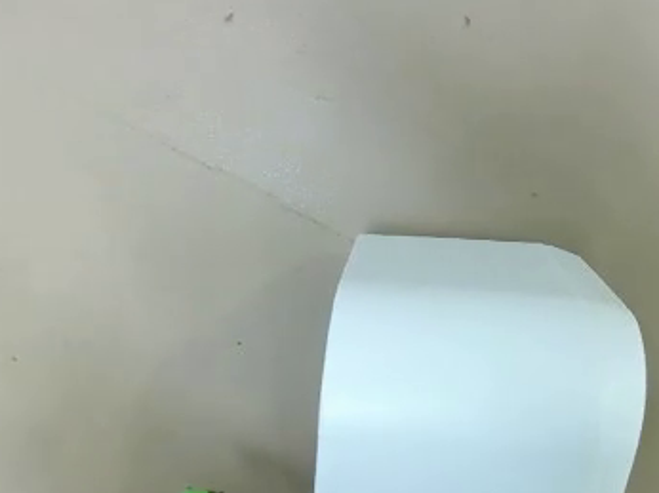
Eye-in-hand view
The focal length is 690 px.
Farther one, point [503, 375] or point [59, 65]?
Point [59, 65].

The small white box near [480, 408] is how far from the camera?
Around 8.6 cm.

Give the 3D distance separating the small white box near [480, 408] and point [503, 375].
Around 0.5 cm.

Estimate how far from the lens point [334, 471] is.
Around 9.0 cm.

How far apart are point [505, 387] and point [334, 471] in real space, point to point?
Around 2.5 cm.

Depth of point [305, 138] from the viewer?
Around 14.6 cm.

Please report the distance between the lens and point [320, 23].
Around 14.1 cm.

